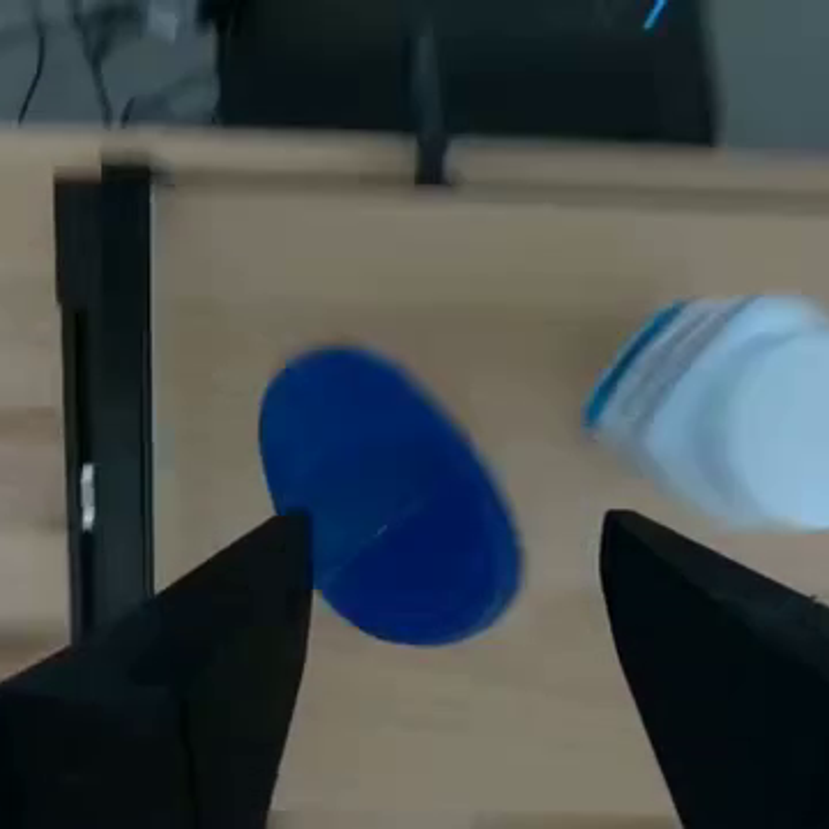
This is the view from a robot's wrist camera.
From the hand camera's perspective, the white bottle is offset from the gripper centerline by 1.0 cm up.
Along the camera's viewing axis, the white bottle is 14.2 cm out.
To bring the tool in line with the white bottle, nudge it right.
